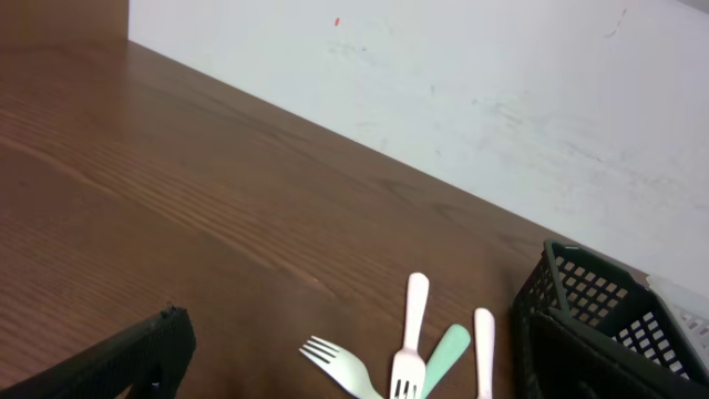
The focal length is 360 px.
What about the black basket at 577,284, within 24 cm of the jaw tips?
No

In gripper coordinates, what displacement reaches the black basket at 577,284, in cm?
Right 23.4 cm, down 17.5 cm, forward 23.1 cm

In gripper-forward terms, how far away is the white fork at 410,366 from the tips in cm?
~13.8 cm

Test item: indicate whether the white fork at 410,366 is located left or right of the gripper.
Right

